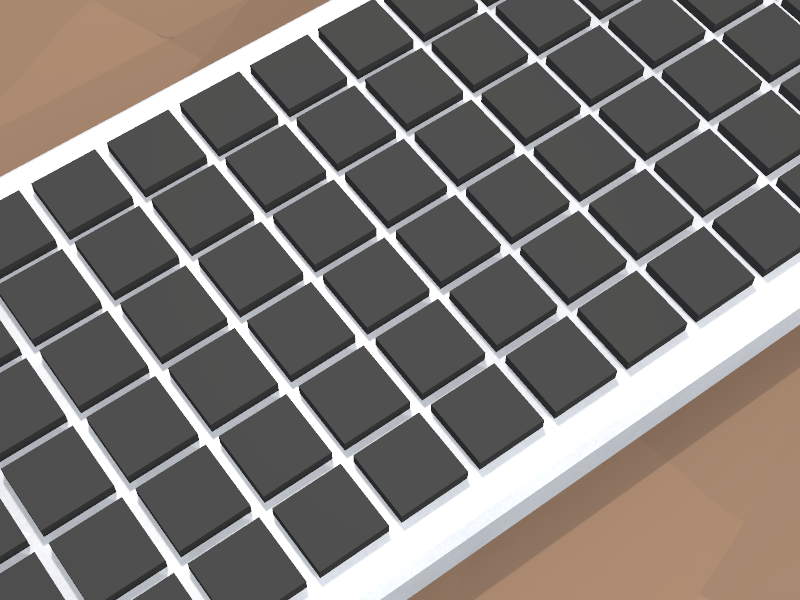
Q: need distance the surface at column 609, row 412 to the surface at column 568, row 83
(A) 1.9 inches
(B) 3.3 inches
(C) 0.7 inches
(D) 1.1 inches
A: B
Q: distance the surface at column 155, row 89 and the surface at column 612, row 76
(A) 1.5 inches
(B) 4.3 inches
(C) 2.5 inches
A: B
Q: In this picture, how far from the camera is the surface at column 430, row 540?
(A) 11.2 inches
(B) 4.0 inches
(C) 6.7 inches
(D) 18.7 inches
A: A
